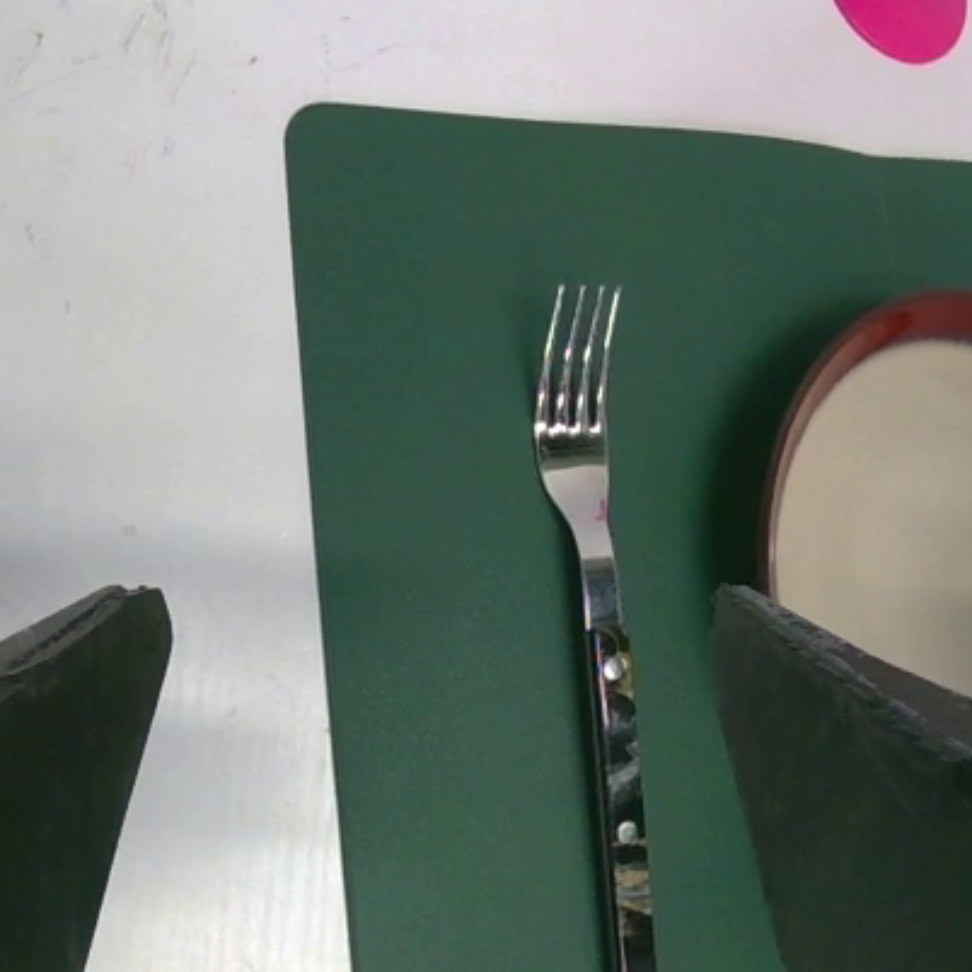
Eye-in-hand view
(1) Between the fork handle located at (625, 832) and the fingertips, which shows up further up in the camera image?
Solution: The fingertips
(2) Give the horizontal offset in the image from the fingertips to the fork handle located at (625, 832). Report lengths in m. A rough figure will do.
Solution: 0.06 m right
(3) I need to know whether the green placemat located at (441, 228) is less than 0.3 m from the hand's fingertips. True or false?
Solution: True
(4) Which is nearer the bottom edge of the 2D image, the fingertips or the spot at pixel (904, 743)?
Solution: The spot at pixel (904, 743)
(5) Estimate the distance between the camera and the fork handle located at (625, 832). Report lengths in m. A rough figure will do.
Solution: 0.27 m
